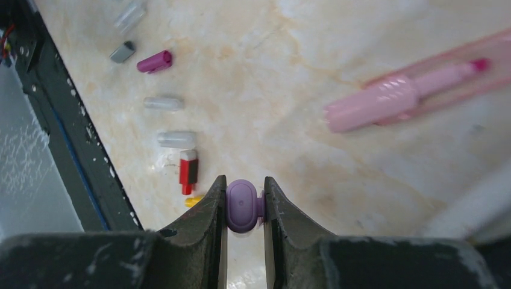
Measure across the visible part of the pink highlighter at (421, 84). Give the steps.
Real size ≈ 2.6 cm
Edges: (414, 64), (431, 110)
Size in pixels = √((431 − 414)² + (110 − 64)²) = 49 px
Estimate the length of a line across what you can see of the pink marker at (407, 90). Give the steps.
Real size ≈ 1.8 cm
Edges: (401, 75), (414, 107)
Size in pixels = √((414 − 401)² + (107 − 75)²) = 35 px
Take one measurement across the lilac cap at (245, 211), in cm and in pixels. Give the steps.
Real size ≈ 2.3 cm
Edges: (245, 180), (246, 231)
Size in pixels = √((246 − 245)² + (231 − 180)²) = 51 px
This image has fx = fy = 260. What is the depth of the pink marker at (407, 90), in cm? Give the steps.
Distance = focal length × real size / size in pixels = 260 × 1.8 / 35 = 13.4 cm
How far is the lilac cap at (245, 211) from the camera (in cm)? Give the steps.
Distance = focal length × real size / size in pixels = 260 × 2.3 / 51 = 11.7 cm
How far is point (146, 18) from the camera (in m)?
0.25
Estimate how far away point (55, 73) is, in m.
0.36
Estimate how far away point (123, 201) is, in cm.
31.0
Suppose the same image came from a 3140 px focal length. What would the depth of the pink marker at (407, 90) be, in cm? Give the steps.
Distance = focal length × real size / size in pixels = 3140 × 1.8 / 35 = 161.5 cm
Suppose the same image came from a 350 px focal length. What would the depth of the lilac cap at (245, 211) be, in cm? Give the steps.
Distance = focal length × real size / size in pixels = 350 × 2.3 / 51 = 15.8 cm
